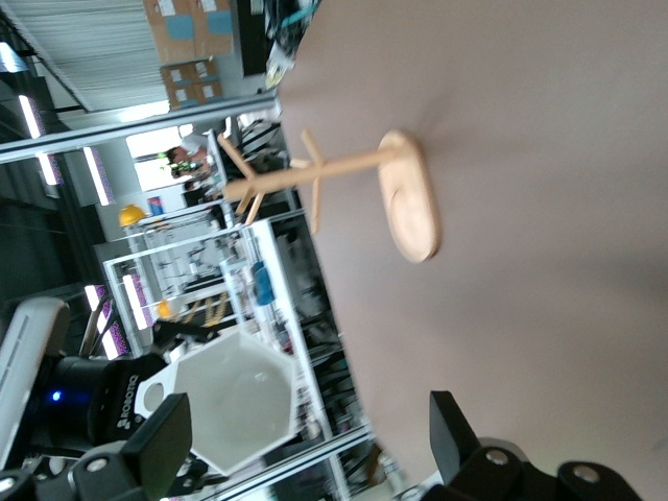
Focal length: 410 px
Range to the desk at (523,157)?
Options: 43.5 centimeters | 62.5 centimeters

43.5 centimeters

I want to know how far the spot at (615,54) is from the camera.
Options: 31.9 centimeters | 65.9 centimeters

31.9 centimeters

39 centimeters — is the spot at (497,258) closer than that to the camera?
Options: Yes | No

No

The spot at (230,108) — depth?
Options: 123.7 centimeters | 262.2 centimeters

123.7 centimeters

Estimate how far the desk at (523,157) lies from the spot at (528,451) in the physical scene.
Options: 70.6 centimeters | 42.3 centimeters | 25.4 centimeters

42.3 centimeters

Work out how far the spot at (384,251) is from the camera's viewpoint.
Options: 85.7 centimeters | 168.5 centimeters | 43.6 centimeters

85.7 centimeters

